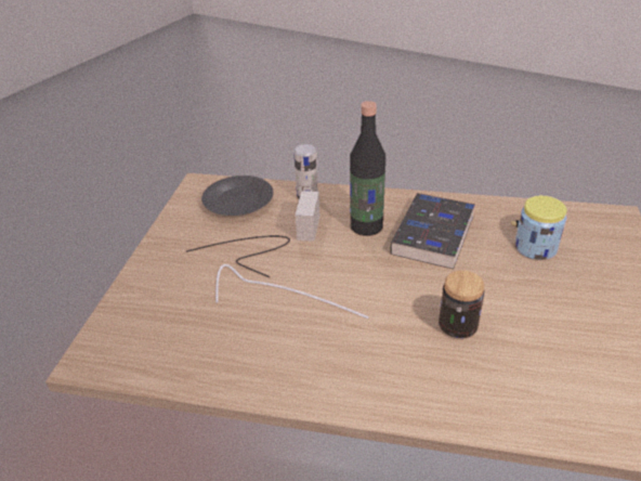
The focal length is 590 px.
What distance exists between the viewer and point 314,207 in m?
1.30

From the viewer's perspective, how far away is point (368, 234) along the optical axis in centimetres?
132.9

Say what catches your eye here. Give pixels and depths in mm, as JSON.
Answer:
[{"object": "bottle", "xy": [367, 177], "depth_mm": 1235}, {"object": "jar", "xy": [461, 303], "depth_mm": 1029}, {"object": "box", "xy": [308, 216], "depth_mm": 1282}]

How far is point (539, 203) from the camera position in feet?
4.00

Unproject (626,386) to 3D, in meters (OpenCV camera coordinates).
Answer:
(0.506, 0.241, 0.994)

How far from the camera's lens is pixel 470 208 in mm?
1343

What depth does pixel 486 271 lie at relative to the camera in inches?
48.31

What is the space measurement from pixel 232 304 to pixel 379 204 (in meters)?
0.38

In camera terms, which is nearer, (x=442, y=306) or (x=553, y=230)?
(x=442, y=306)

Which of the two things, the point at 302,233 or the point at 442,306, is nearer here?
the point at 442,306

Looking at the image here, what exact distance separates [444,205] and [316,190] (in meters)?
0.30

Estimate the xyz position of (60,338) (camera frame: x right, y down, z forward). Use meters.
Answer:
(-1.010, 0.380, 2.291)

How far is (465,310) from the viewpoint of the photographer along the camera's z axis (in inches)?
40.76

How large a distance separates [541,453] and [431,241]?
0.49 metres

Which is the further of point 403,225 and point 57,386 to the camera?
point 403,225

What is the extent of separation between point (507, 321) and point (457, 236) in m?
0.23

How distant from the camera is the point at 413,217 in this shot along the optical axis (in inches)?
52.16

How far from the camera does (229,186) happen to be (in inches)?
58.96
